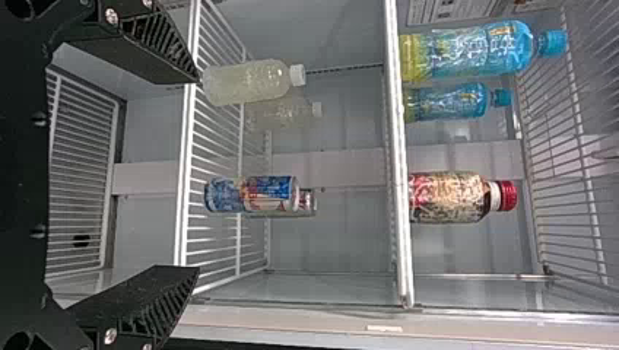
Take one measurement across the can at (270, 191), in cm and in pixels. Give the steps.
Physical size ≈ 4.8 cm
Endpoints: (270, 177), (270, 210)
Size in pixels = 210 - 177 = 33 px
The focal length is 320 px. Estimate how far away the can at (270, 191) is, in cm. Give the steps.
Distance from the camera = focal length · physical size / size in pixels = 320 · 4.8 / 33 = 46.5 cm
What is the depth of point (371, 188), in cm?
72.0
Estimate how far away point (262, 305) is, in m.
0.40
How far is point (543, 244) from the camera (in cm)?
60.6
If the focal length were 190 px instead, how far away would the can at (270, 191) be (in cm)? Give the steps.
Distance from the camera = focal length · physical size / size in pixels = 190 · 4.8 / 33 = 27.6 cm
